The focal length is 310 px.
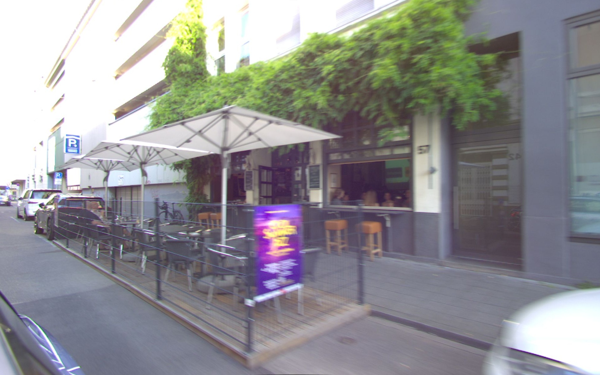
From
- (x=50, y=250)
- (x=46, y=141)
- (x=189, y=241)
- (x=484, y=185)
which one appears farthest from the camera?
(x=46, y=141)

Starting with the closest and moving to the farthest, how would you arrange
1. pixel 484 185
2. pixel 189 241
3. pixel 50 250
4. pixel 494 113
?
pixel 494 113, pixel 484 185, pixel 50 250, pixel 189 241

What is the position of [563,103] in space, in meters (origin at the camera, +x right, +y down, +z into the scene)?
(3.91, -1.18, 4.55)

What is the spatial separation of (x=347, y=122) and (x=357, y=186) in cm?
577

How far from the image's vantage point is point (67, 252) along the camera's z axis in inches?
313

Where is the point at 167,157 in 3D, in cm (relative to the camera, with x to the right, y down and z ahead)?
(-328, -72, 796)

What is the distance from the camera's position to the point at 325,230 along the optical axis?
771 centimetres

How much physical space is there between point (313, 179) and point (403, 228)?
262 centimetres

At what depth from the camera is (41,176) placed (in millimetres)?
42001

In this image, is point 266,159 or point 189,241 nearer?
point 266,159

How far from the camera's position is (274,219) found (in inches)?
403

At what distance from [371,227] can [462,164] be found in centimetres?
215

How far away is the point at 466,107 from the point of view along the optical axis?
5245mm

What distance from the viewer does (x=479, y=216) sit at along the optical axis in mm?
5814

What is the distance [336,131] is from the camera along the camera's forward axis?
451 cm

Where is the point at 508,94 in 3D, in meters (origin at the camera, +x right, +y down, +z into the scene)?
(3.67, -1.53, 5.35)

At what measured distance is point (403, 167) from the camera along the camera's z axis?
1570 cm

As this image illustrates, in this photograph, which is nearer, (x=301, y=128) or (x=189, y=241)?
(x=301, y=128)

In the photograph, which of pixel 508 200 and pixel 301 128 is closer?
pixel 301 128

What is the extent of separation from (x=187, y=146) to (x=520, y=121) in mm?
6007

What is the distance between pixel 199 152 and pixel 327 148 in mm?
3045

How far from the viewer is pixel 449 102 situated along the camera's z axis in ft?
17.3

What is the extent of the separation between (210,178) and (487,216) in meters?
8.89
